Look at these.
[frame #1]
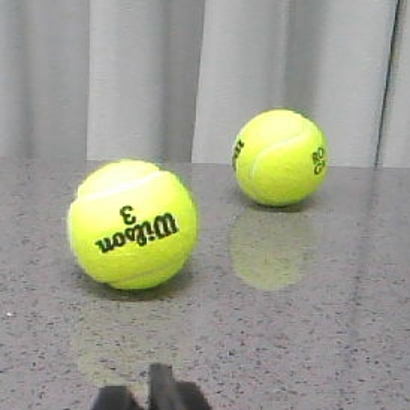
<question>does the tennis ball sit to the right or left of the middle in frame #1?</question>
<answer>Left.</answer>
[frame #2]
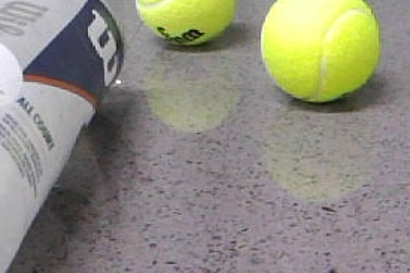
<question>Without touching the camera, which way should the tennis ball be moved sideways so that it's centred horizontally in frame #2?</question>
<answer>Left.</answer>
